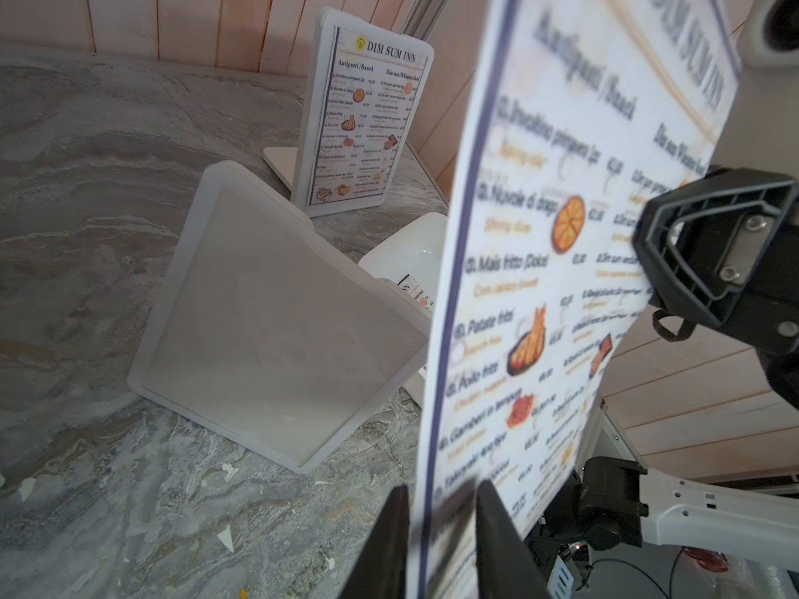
To get the Dim Sum Inn menu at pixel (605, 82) more centred, should the arm rotate the camera a bit right?
[A] yes
[B] no
[A] yes
To drag the Dim Sum Inn menu toward the middle of the image, which side of it do you hold, right or left?
[A] right
[B] left
[B] left
